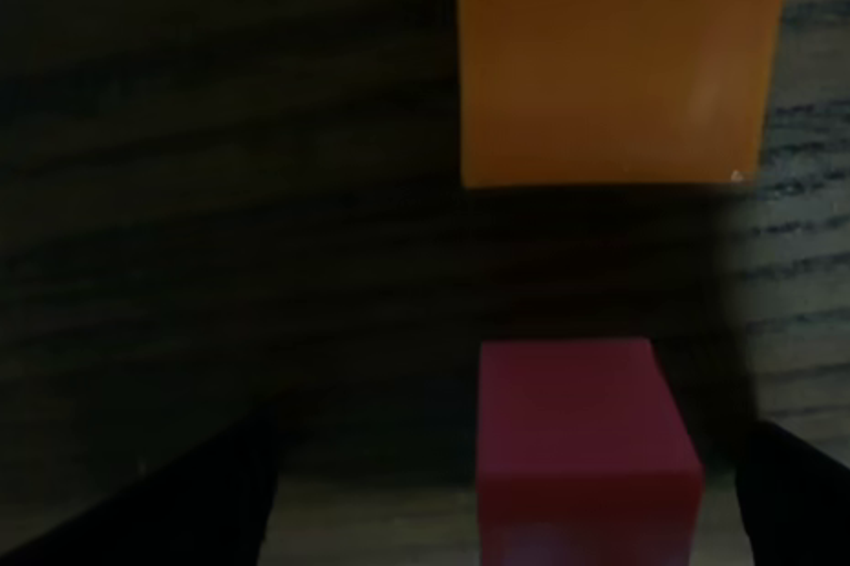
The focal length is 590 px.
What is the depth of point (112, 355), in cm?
8.8
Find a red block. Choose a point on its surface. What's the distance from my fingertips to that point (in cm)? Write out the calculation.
Where the fingertips would meet: pixel (500, 457), depth ≈ 9.6 cm
Red block: pixel (587, 462), depth ≈ 6.4 cm
Ahead = object depth - fingertip depth = 6.4 - 9.6 = -3.2 cm
Right of the fingertips ≈ 0.9 cm
Down from the fingertips ≈ -1.1 cm
Total distance = √(ahead² + right² + down²) = √((-3.2)² + 0.9² + (-1.1)²) = 3.5 cm
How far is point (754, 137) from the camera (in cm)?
4.9
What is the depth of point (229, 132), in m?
0.075
